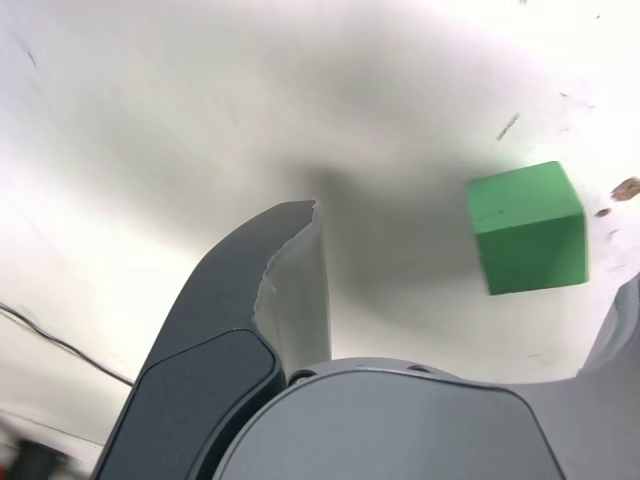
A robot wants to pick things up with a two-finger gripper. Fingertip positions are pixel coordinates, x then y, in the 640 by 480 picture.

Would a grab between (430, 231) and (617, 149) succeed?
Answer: Yes

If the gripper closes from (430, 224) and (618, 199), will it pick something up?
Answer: Yes

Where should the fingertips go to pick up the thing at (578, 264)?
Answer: [[449, 230], [597, 198]]

